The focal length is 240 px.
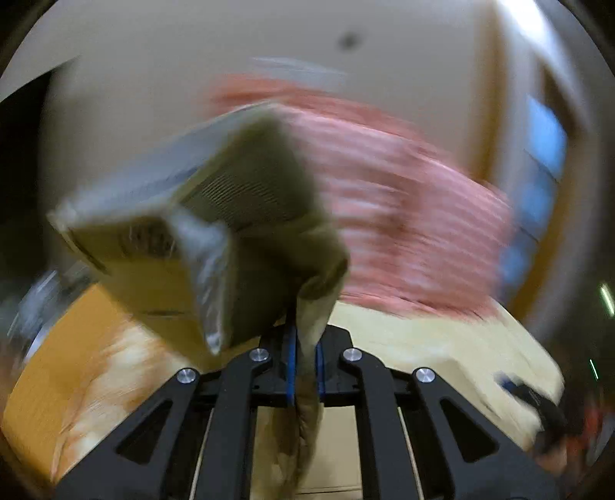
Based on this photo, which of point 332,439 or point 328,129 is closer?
point 332,439

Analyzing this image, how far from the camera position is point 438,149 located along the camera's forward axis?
56.1cm

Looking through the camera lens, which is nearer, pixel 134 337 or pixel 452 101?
pixel 134 337

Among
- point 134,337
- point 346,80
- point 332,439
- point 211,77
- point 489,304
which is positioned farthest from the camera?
point 489,304

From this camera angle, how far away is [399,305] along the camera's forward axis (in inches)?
19.59

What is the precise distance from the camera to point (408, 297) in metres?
0.534

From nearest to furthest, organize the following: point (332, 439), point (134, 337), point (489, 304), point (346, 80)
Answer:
1. point (332, 439)
2. point (134, 337)
3. point (346, 80)
4. point (489, 304)

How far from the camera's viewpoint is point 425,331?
44.0 cm

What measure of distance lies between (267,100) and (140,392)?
1.828 ft

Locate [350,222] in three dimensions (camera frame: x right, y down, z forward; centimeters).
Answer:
(9.3, -6.2, 48.7)

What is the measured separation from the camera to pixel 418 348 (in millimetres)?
378

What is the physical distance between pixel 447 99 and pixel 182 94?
735 millimetres

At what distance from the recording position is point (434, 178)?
507 mm

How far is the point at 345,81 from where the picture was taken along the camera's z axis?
18.34 inches

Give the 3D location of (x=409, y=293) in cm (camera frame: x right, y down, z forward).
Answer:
(25.2, 10.0, 53.4)

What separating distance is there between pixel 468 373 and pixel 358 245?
0.358m

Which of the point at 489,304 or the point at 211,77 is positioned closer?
the point at 211,77

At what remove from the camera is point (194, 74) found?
15.64 inches

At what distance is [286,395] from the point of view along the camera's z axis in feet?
0.205

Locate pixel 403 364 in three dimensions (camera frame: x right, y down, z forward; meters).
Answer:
(0.157, 0.180, 0.329)

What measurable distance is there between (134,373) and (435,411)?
11.96 inches

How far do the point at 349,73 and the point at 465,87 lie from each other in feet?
1.353

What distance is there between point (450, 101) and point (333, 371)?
2.582 ft
